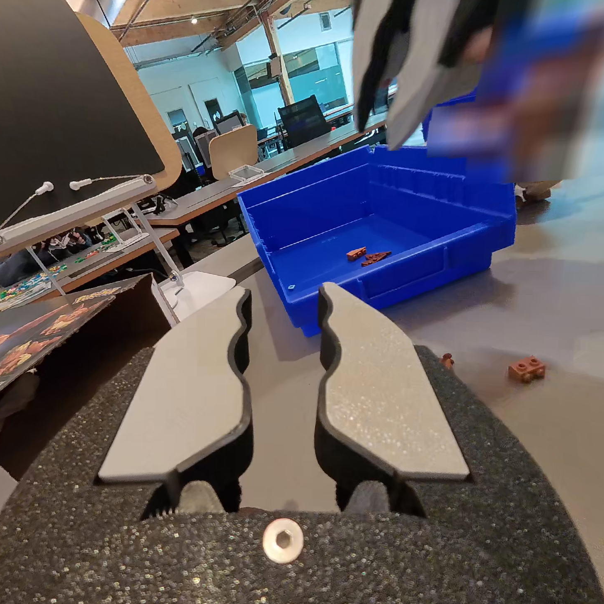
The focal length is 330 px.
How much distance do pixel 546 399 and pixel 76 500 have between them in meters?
0.22

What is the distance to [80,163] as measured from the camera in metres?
0.42

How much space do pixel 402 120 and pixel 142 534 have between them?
0.24m

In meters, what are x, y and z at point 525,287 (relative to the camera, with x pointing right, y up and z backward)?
(0.182, 0.011, -0.285)

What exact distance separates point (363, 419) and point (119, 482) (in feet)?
0.16

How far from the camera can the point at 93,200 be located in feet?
1.36

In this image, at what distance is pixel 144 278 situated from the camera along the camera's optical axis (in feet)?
1.16

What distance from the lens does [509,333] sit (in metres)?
0.24

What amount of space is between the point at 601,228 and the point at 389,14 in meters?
0.27

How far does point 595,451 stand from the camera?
163 mm

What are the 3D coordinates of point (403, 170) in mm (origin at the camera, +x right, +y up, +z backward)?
(123, 161, -423)

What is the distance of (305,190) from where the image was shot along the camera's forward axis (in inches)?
20.14

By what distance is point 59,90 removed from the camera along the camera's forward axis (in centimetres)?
41.6

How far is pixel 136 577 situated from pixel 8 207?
1.596 ft

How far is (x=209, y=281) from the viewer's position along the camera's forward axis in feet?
1.66

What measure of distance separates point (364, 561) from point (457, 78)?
248 mm

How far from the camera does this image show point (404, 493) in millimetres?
62

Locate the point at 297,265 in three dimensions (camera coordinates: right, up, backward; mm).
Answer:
(-9, 49, -458)
